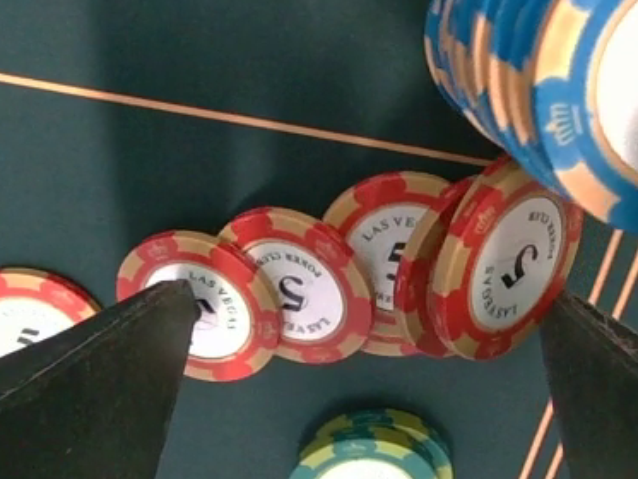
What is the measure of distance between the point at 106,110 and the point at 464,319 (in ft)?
0.279

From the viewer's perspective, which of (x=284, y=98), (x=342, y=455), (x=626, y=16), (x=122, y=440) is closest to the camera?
(x=626, y=16)

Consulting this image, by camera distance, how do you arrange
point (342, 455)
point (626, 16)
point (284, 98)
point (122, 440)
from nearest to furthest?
point (626, 16), point (122, 440), point (284, 98), point (342, 455)

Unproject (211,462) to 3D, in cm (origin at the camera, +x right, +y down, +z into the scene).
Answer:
(-2.9, 6.0, 18.7)

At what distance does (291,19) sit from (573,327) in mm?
81

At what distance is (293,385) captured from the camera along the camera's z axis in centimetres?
17.4

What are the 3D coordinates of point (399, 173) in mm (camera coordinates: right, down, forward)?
(17, -14, 143)

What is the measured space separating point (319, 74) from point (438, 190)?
0.113 feet

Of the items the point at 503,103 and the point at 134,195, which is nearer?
the point at 503,103

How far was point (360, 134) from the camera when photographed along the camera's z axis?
143 mm

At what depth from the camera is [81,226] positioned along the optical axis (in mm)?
157

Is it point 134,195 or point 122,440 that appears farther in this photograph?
point 134,195

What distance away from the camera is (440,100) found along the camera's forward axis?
0.138 meters

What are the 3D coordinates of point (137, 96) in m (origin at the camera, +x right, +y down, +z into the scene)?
(-0.037, -0.030, 0.142)

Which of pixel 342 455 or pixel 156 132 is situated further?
pixel 342 455

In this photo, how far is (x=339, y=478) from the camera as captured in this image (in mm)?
169

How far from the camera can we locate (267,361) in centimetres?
17.1

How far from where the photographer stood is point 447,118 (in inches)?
5.51

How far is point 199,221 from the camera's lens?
154 millimetres

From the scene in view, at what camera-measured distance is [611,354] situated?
100mm

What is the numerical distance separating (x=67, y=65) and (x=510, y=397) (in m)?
0.130

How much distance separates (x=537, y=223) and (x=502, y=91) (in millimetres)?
45

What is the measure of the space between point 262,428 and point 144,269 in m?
0.056
